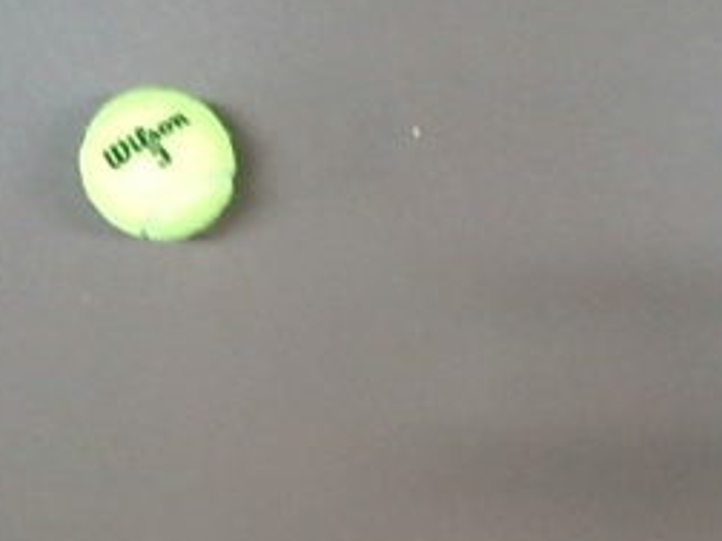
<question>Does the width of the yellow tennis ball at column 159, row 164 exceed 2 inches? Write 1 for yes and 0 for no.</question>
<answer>1</answer>
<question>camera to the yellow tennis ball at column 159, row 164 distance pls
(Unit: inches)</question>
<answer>~19.1 inches</answer>
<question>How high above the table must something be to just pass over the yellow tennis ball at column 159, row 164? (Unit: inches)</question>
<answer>~2.4 inches</answer>
